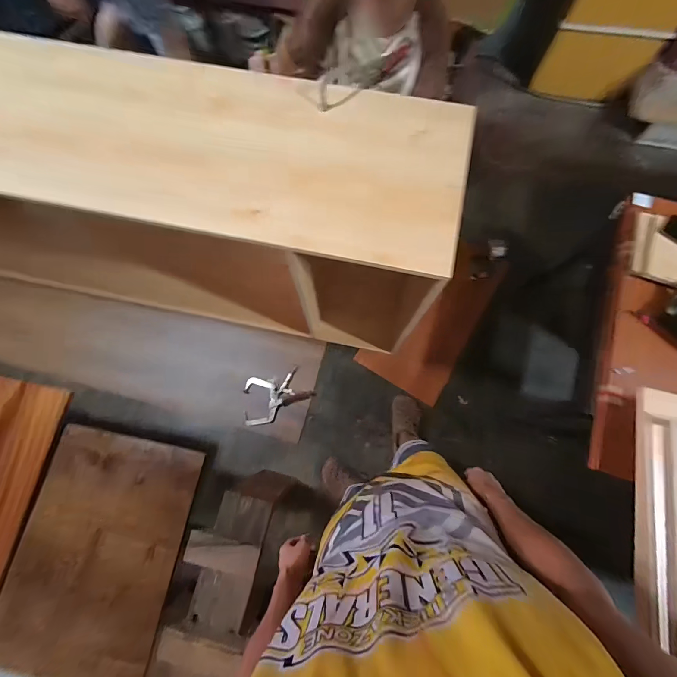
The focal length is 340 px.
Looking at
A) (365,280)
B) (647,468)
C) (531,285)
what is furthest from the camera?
(365,280)

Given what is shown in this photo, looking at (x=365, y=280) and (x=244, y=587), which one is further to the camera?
(x=365, y=280)

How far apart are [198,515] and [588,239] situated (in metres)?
1.590

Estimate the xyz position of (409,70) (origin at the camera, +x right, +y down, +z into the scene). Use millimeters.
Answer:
(229, -871, 1099)

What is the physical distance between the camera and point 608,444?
85.7 centimetres

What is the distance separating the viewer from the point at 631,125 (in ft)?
5.609

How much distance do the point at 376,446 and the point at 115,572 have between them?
2.947 ft

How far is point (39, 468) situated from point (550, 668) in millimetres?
1113

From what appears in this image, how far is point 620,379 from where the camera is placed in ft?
2.910

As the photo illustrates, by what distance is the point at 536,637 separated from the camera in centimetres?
22.5

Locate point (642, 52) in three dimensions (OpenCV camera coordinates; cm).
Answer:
(137.8, -129.6, 153.1)

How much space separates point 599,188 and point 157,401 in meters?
1.954

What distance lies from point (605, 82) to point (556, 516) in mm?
2003

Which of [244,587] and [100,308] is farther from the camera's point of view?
[100,308]

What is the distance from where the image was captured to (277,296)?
4.732ft

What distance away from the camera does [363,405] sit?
4.691ft

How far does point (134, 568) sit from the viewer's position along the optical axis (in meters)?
0.827

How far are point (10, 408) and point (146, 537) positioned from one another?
50.0 cm

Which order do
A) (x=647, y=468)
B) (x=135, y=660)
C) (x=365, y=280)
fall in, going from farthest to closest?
(x=365, y=280)
(x=135, y=660)
(x=647, y=468)

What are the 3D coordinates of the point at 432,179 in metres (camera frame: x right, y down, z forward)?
(0.223, -0.378, 0.805)

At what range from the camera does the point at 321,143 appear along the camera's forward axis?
80.3cm

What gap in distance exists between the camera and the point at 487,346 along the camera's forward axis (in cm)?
138.9

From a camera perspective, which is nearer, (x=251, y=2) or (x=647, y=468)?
(x=647, y=468)
